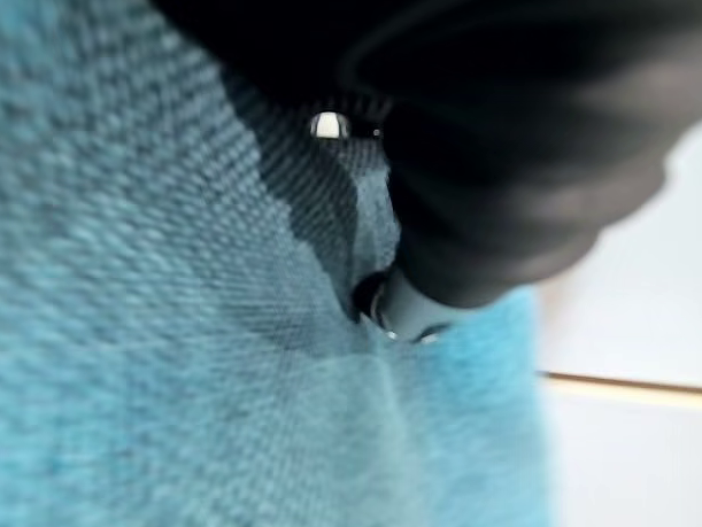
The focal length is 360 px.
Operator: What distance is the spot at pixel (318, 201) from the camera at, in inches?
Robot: 4.2 inches
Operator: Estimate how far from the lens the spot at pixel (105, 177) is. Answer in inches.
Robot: 2.6 inches
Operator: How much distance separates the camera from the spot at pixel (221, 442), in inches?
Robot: 3.4 inches
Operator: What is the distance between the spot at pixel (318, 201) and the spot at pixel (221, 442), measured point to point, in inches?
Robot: 2.7 inches
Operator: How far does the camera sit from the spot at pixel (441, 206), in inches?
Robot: 2.8 inches
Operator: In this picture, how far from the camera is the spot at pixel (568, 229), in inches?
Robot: 2.7 inches
